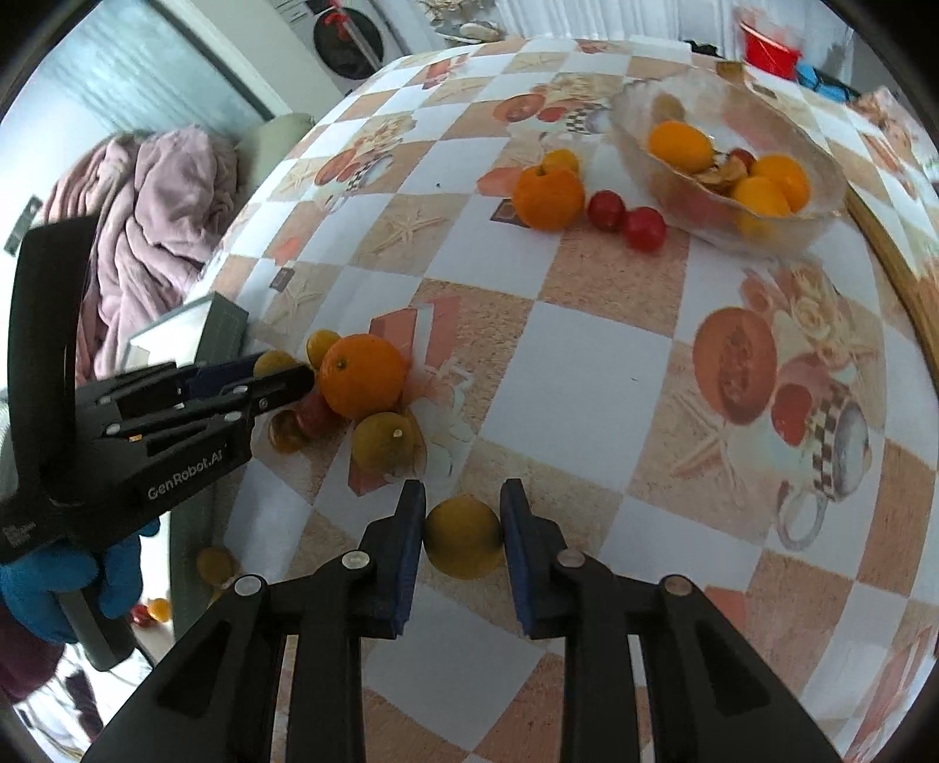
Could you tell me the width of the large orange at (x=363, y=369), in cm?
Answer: 3.8
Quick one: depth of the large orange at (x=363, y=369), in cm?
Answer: 14.4
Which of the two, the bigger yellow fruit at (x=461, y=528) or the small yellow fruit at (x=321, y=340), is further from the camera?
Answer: small yellow fruit
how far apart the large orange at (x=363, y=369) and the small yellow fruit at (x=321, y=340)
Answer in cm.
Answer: 4.4
